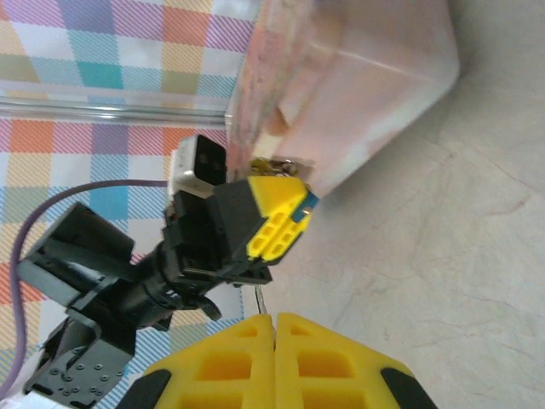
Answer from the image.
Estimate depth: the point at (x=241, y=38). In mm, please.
I'd say 702 mm.

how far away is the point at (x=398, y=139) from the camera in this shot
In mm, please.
Roughly 267 mm from the viewpoint.

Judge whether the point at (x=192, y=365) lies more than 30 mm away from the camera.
Yes.

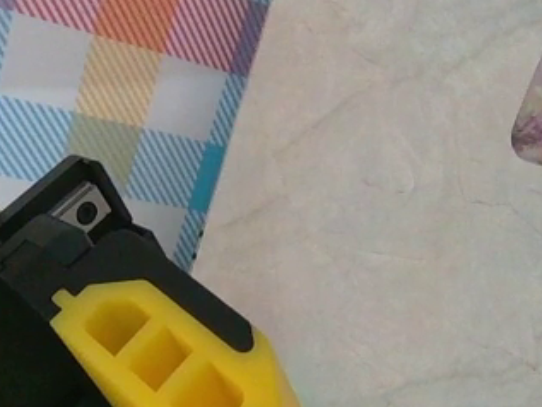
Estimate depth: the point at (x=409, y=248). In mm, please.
I'd say 515 mm.

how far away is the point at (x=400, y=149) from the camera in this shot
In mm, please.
Roughly 543 mm from the viewpoint.

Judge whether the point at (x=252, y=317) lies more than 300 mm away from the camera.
Yes.

